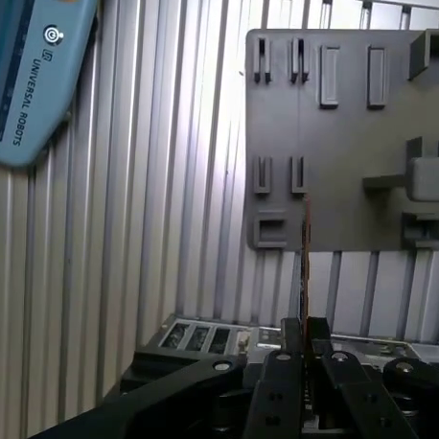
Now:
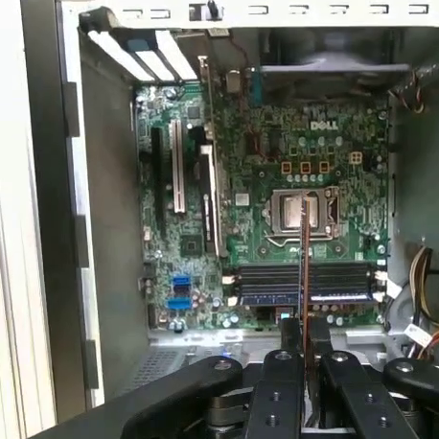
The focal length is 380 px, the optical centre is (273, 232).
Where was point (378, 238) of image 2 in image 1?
out of view
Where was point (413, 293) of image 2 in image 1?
out of view
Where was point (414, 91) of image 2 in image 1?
hidden
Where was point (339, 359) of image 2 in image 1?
on the gripper
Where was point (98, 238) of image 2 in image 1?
out of view
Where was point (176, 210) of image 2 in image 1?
out of view
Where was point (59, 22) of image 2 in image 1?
hidden
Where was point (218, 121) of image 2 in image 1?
hidden
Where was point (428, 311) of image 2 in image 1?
out of view
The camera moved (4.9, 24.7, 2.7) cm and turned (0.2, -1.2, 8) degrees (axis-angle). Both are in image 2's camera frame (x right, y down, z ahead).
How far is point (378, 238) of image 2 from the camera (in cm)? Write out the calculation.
Match in image 1: out of view, so can't triangulate
Depth ≈ 37.7 cm
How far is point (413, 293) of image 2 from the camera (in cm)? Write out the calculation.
Match in image 1: out of view, so can't triangulate
Depth ≈ 39.2 cm
